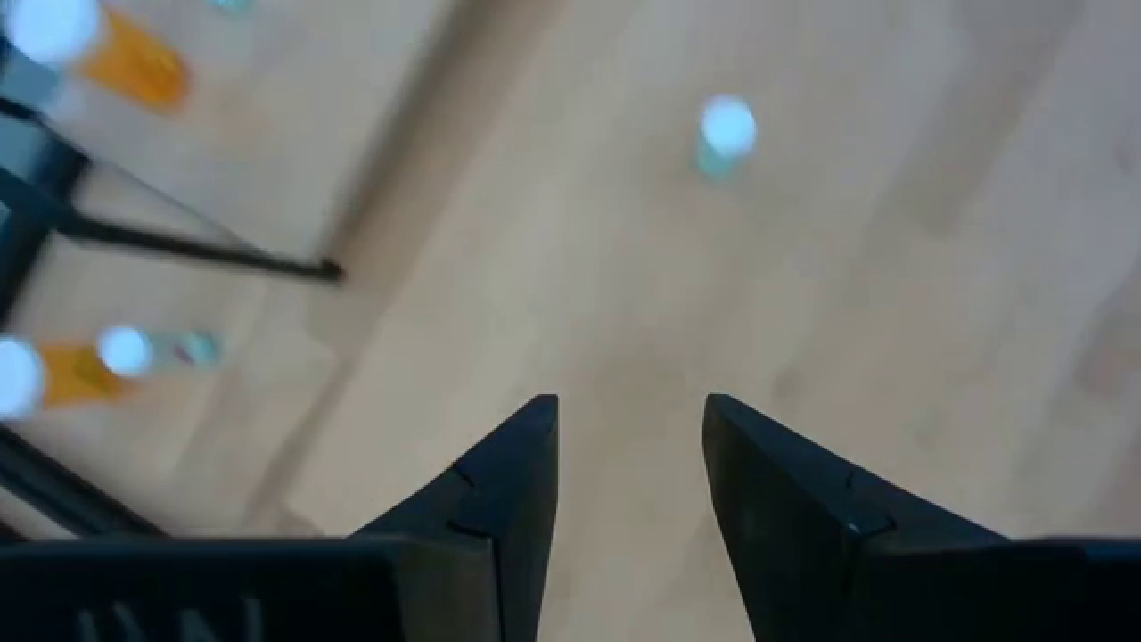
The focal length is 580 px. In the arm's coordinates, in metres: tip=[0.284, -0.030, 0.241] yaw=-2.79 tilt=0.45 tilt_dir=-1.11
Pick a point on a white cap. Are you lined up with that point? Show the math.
White cap: pixel (22, 364)
Where the gripper would land: (616, 398)
Offset right in the picture ≈ -0.338 m
Offset up in the picture ≈ 0.022 m
Picture right, in the arm's axes = (cos(yaw), sin(yaw)) = (cos(-2.79), sin(-2.79)) = (-0.939, -0.344)
Picture up, in the arm's axes = (-sin(yaw), cos(yaw)) = (0.344, -0.939)
Move = offset right × picture right + offset up × picture up = -0.338 × (-0.939, -0.344) + 0.022 × (0.344, -0.939) = (0.325, 0.096) m
Target = tip + move = (0.284, -0.030) + (0.325, 0.096) = (0.609, 0.066) m
Length of the move = √(0.325² + 0.096²) = 0.339 m
Lined up (within 0.02 m)? 0.339 ≥ 0.02, so no
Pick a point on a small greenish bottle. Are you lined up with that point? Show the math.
Small greenish bottle: pixel (731, 131)
Where the gripper would land: (616, 398)
Offset right in the picture ≈ 0.062 m
Offset up in the picture ≈ 0.139 m
Picture right, in the arm's axes = (cos(yaw), sin(yaw)) = (cos(-2.79), sin(-2.79)) = (-0.939, -0.344)
Picture up, in the arm's axes = (-sin(yaw), cos(yaw)) = (0.344, -0.939)
Move = offset right × picture right + offset up × picture up = 0.062 × (-0.939, -0.344) + 0.139 × (0.344, -0.939) = (-0.010, -0.152) m
Target = tip + move = (0.284, -0.030) + (-0.010, -0.152) = (0.274, -0.182) m
Length of the move = √((-0.010)² + (-0.152)²) = 0.152 m
Lined up (within 0.02 m)? 0.152 ≥ 0.02, so no
